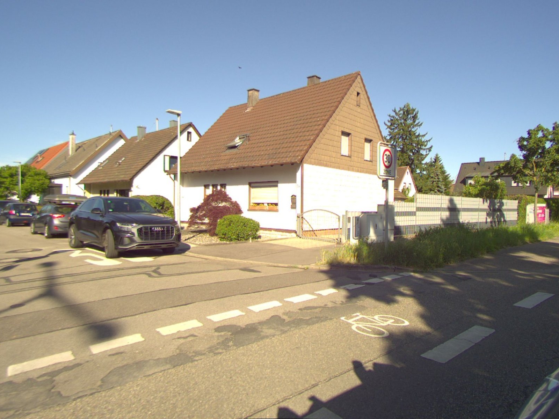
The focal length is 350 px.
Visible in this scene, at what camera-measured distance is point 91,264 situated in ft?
27.4

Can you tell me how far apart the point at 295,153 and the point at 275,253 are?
5559 millimetres

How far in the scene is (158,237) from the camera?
31.4 feet

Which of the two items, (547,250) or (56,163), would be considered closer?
(547,250)

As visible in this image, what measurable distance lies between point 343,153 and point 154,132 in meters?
20.3

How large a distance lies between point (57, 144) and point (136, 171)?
42.4 meters

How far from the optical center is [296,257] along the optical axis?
9.89m

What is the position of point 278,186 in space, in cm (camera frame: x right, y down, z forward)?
(-3, -103, 1612)

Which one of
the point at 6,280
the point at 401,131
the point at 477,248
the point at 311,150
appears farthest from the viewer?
the point at 401,131

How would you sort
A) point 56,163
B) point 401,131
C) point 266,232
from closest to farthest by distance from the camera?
1. point 266,232
2. point 56,163
3. point 401,131

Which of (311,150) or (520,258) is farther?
(311,150)

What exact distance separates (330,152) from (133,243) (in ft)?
31.7

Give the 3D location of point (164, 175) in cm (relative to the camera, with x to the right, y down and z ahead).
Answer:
(-875, -246, 2629)

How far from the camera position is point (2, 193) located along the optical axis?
3807 cm

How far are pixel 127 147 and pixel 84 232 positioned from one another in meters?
23.6

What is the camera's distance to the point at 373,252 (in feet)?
29.8

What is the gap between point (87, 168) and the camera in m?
36.9

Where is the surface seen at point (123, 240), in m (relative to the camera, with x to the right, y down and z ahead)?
(-4.09, 0.78, 9.10)

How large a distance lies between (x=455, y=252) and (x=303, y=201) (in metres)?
6.24

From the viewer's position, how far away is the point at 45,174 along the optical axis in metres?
38.2

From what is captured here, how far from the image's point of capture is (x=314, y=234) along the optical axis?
15116mm

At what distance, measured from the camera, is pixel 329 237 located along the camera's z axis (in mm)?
14176

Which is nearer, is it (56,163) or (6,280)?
(6,280)
